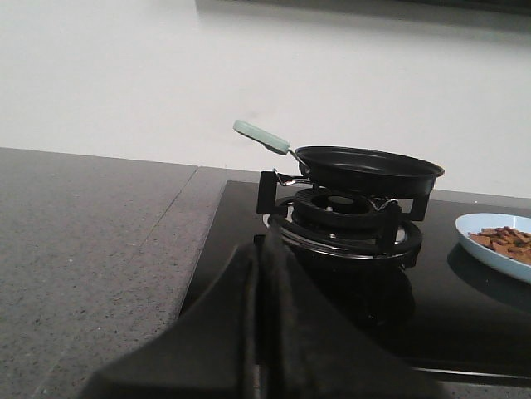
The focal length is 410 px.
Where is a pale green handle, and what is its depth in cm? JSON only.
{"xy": [274, 143], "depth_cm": 41.9}
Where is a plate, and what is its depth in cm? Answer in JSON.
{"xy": [467, 224], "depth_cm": 51.9}
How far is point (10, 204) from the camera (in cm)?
48.9
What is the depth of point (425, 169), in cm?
45.7
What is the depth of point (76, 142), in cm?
74.6
